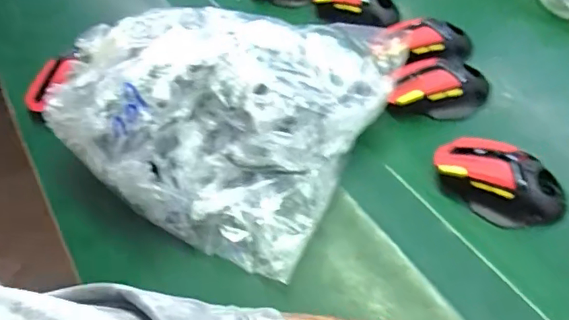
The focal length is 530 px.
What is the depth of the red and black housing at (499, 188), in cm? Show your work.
Edge pixels: (435, 150), (563, 216)
Physical size: about 13.4 cm
Size in pixels = sqrt((563 - 435)^2 + (216 - 150)^2) = 144 px
Distance from the camera = focal length * physical size / size in pixels = 530 * 13.4 / 144 = 49.3 cm
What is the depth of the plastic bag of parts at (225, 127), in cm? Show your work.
Edge pixels: (74, 42), (337, 187)
Physical size: about 30.9 cm
Size in pixels = sqrt((337 - 74)^2 + (187 - 42)^2) = 300 px
Distance from the camera = focal length * physical size / size in pixels = 530 * 30.9 / 300 = 54.6 cm
